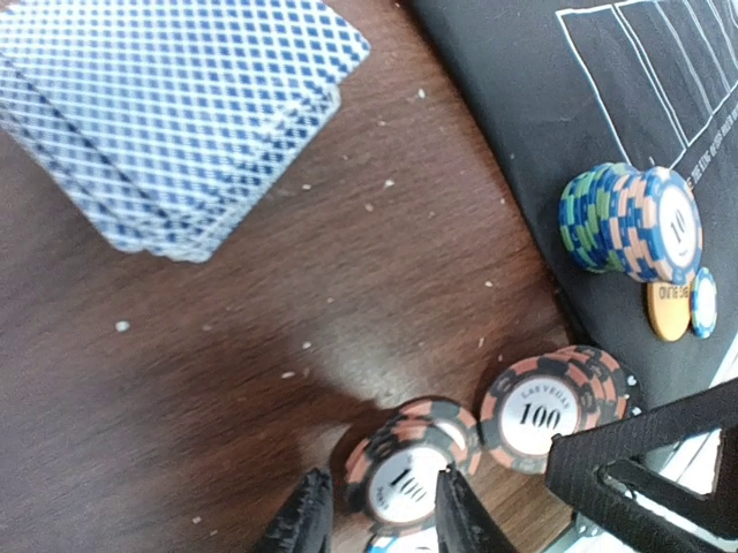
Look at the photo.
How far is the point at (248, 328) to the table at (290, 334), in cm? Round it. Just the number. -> 1
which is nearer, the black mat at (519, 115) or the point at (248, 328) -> point at (248, 328)
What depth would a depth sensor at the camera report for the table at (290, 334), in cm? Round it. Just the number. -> 10
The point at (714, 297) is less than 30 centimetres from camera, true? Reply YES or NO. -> YES.
